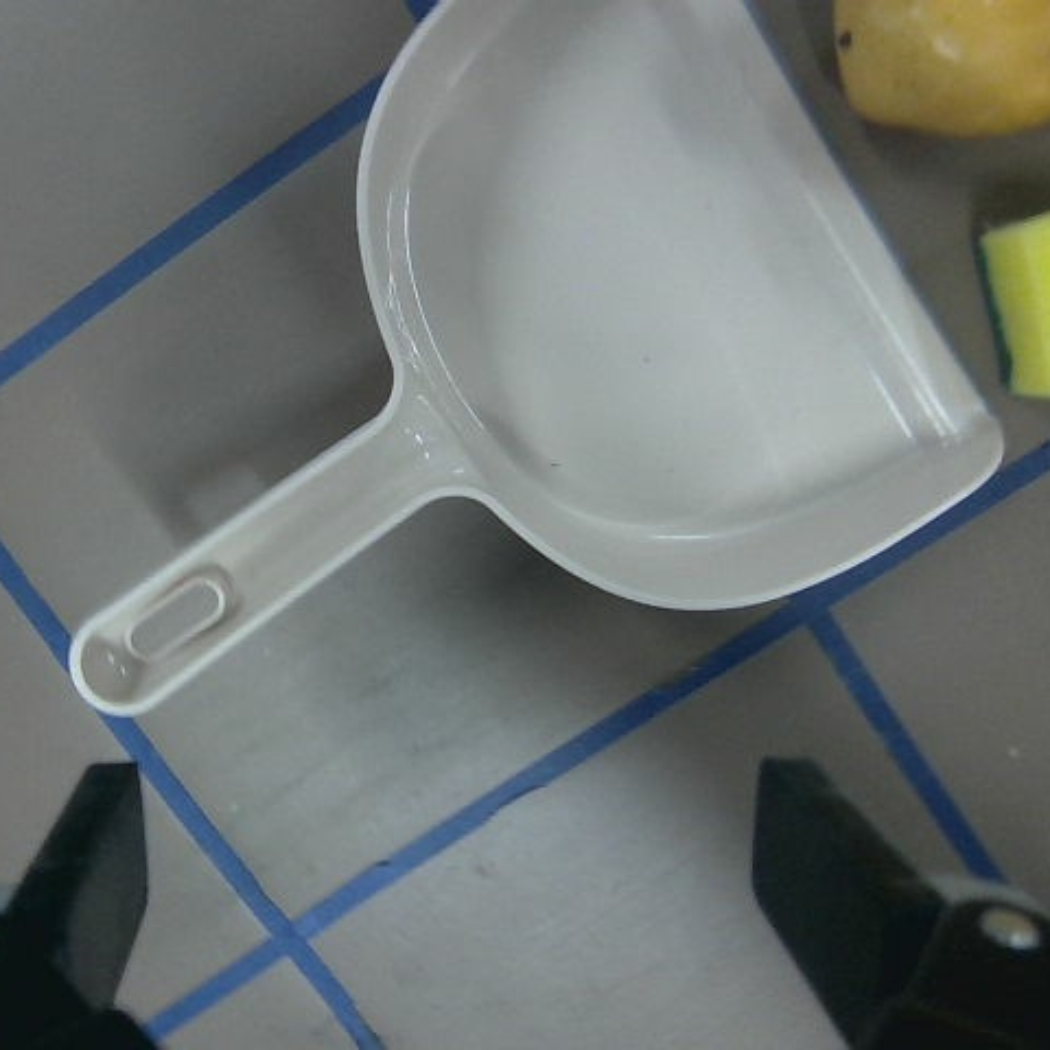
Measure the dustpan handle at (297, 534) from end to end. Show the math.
Real size: about 14.0 cm
Opposite edges: (82, 691), (446, 426)
Size in the image = sqrt((446 - 82)^2 + (691 - 426)^2) = 450 px
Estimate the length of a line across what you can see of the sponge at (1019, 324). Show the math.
Real size: about 5.9 cm
Opposite edges: (1019, 222), (1019, 394)
Size in the image = 394 - 222 = 172 px
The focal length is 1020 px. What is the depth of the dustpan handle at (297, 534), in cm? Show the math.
Distance from the camera = focal length * real size / size in the image = 1020 * 14.0 / 450 = 31.7 cm
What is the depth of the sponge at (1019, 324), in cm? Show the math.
Distance from the camera = focal length * real size / size in the image = 1020 * 5.9 / 172 = 35.0 cm
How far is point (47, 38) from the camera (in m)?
0.35
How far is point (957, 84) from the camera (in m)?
0.30
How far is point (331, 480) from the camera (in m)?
0.31
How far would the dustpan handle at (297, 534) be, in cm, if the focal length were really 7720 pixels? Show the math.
Distance from the camera = focal length * real size / size in the image = 7720 * 14.0 / 450 = 240.2 cm
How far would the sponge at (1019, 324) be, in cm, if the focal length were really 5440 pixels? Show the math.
Distance from the camera = focal length * real size / size in the image = 5440 * 5.9 / 172 = 186.6 cm
